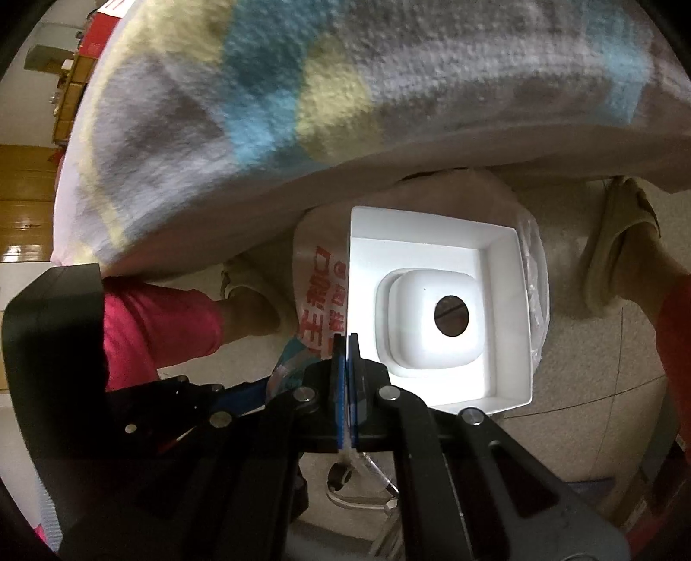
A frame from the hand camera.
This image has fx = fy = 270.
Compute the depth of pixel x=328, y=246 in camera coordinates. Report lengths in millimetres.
I'd say 309mm.
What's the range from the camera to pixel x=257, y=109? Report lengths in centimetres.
It's about 3.9cm away.
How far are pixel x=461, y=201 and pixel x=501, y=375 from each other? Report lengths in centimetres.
About 16.9cm.
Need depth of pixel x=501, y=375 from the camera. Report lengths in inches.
About 5.4in.
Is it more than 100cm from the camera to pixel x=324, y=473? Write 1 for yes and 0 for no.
0
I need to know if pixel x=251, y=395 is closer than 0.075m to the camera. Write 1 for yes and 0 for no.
0
